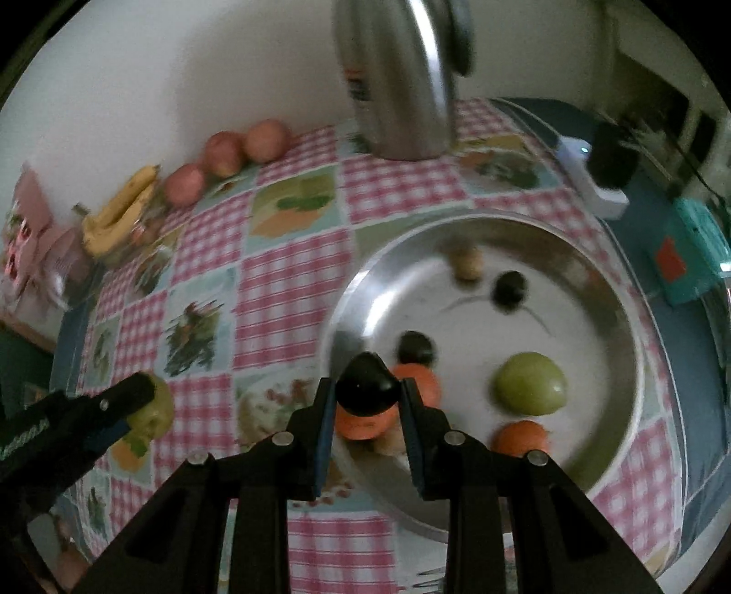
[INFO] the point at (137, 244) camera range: 35.8 centimeters
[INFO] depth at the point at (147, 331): 27.7 centimeters
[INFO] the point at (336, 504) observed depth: 16.2 centimeters
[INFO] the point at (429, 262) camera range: 21.3 centimeters
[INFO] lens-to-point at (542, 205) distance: 22.1 centimeters
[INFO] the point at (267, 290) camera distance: 25.1 centimeters
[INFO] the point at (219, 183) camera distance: 37.4 centimeters
